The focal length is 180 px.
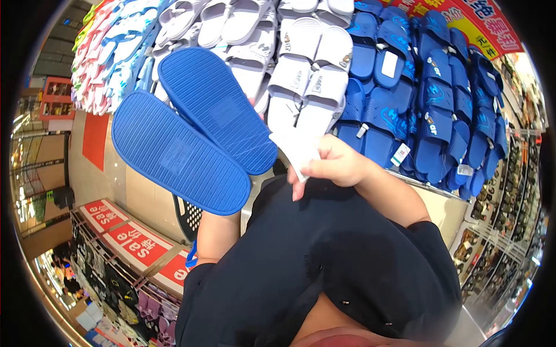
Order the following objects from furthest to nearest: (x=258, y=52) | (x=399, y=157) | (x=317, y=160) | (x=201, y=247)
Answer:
(x=399, y=157) > (x=258, y=52) > (x=201, y=247) > (x=317, y=160)

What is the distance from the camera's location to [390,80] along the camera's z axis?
16.52 inches

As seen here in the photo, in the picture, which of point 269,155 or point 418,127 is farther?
point 418,127

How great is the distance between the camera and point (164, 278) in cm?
101.6

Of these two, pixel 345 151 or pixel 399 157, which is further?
pixel 399 157

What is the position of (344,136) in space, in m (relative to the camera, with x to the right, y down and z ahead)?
(0.204, -0.121, 0.555)

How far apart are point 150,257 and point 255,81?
1622 millimetres

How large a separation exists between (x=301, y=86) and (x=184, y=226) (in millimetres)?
923

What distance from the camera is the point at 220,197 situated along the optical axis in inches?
9.07

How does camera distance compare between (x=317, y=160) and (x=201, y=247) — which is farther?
(x=201, y=247)

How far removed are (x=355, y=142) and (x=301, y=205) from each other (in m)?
0.33

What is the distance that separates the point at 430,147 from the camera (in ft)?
1.41

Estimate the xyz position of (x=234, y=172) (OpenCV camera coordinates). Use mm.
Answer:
(-65, -2, 242)

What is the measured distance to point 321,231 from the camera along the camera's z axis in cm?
25.6

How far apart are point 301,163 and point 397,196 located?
7.46 inches

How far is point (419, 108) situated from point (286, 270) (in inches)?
23.74

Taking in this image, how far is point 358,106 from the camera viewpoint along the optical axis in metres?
0.47

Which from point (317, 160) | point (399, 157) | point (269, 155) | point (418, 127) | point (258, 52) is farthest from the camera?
point (399, 157)

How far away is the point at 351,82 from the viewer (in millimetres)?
475

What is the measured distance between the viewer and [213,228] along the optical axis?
12.87 inches

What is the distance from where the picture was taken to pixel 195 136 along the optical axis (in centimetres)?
21.8

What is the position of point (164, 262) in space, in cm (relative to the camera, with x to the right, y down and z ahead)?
(-102.0, 77.2, 115.5)

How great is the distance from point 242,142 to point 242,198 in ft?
0.27
